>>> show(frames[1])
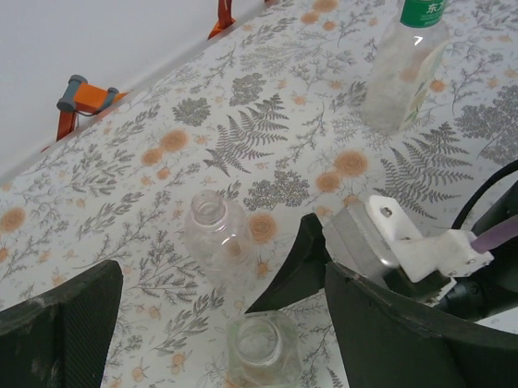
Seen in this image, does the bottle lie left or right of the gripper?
right
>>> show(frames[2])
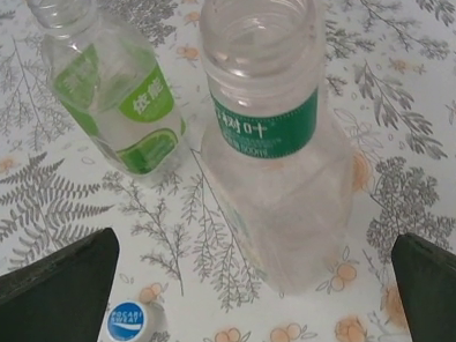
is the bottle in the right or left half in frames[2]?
left
